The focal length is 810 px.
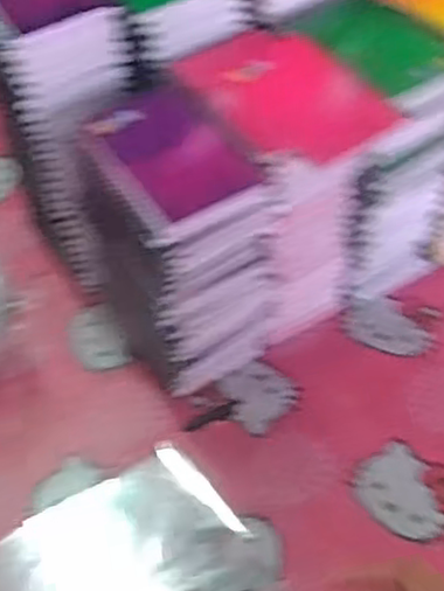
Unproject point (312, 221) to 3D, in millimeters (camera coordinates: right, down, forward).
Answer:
(71, -58, 636)

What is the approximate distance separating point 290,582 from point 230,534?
5.7 centimetres

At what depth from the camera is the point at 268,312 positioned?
26.73 inches

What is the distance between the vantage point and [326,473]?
2.209ft

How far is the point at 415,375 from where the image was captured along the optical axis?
74.3 centimetres

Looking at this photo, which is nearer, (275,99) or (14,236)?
(275,99)

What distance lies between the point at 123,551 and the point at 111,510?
35 mm

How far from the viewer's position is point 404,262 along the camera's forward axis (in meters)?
0.777

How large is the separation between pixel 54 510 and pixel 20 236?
30.6 cm

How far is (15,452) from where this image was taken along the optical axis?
2.267ft

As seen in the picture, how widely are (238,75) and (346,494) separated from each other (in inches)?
13.51

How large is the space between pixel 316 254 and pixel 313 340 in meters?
0.103

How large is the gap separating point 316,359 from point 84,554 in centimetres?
26.3

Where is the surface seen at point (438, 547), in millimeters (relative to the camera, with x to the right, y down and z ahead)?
(167, 194, 636)

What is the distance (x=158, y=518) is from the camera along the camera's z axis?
0.642 metres

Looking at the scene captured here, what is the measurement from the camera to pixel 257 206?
563 mm

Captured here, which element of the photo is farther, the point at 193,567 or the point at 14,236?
the point at 14,236

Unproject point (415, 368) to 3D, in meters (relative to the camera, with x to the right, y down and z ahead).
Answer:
(0.176, 0.066, 0.748)

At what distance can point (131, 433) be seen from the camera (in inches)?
27.26

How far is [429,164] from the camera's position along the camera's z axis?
2.246 ft
